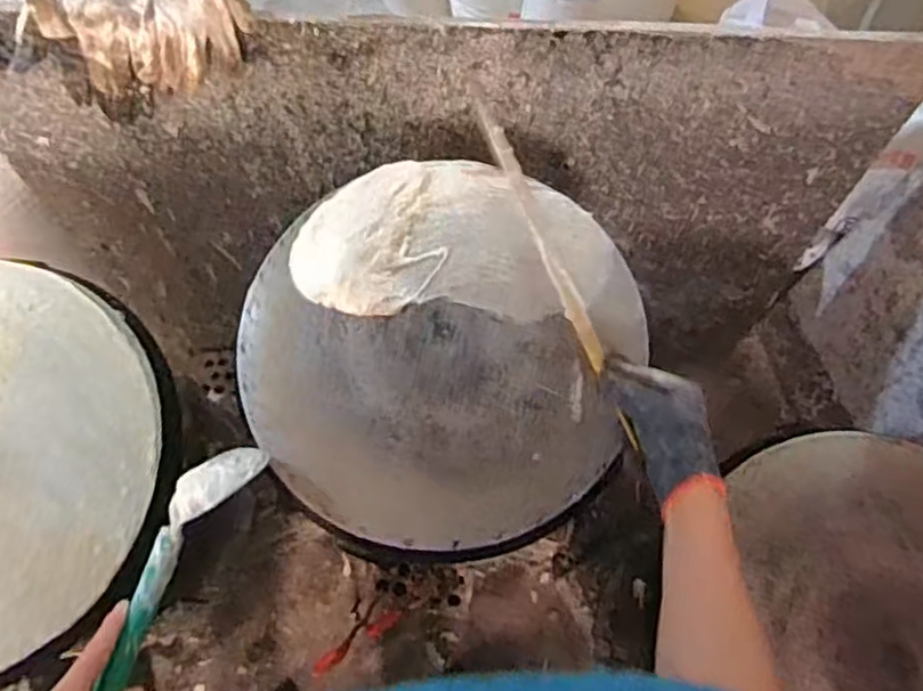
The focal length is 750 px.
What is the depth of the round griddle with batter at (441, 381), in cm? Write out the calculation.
Edge pixels: (235, 355), (648, 355)
True size ≈ 39.0 cm
Size in pixels = 648 − 235 = 413 px
Depth = focal length × true size ÷ size in pixels = 750 × 39.0 ÷ 413 = 70.8 cm
